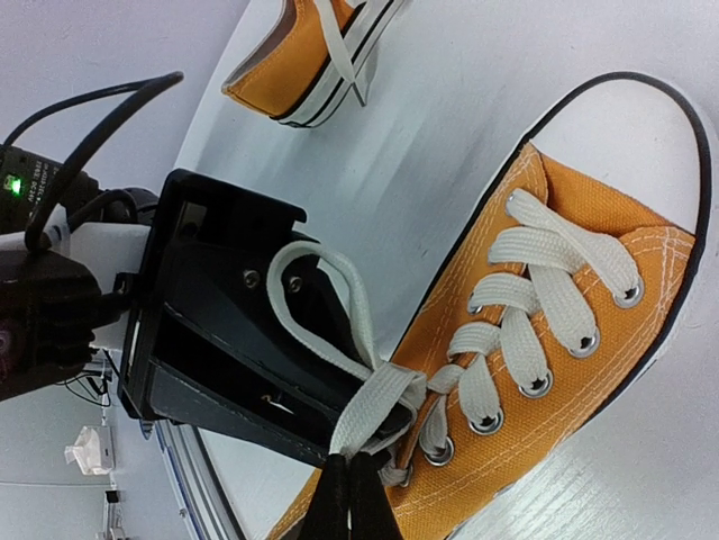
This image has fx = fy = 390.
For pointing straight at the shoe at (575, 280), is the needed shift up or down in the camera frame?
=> up
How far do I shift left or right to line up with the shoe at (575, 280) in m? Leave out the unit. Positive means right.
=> 0.056
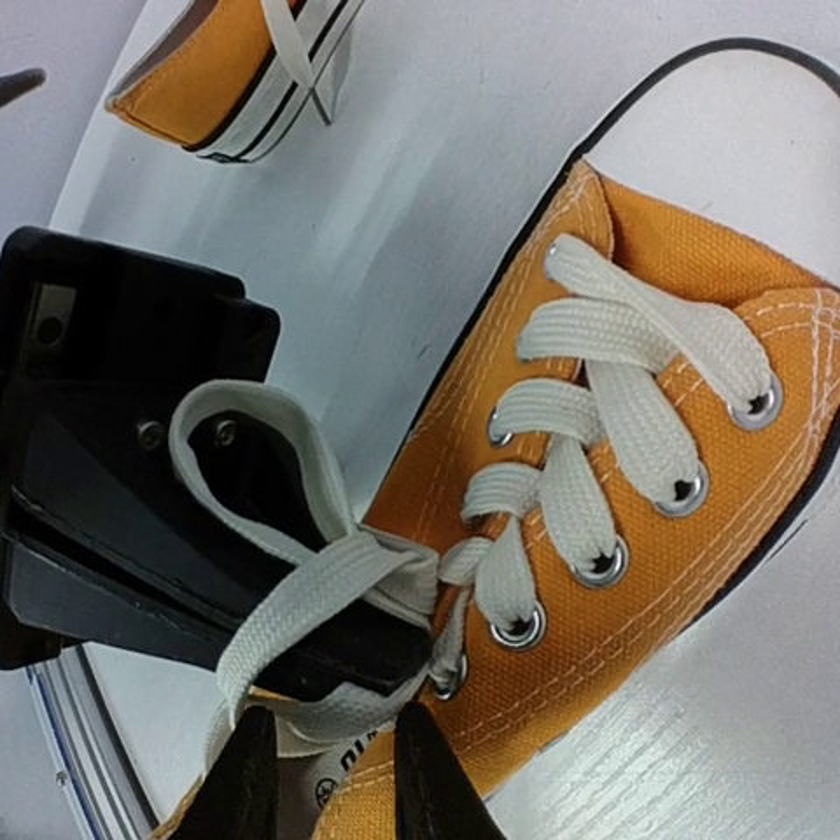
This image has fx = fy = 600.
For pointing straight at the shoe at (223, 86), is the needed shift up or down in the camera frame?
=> up
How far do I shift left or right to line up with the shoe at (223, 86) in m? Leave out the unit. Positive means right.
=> -0.050
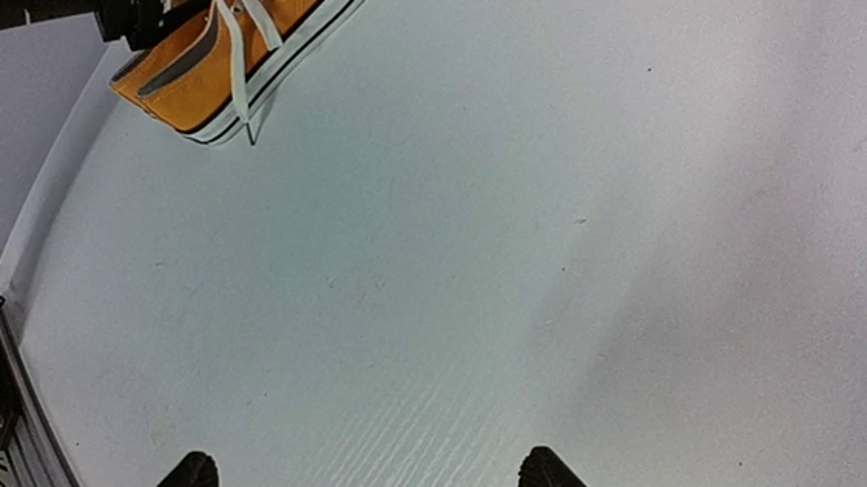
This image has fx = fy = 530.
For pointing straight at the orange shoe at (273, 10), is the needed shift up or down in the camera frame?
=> up
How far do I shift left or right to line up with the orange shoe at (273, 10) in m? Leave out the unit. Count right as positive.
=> -0.070
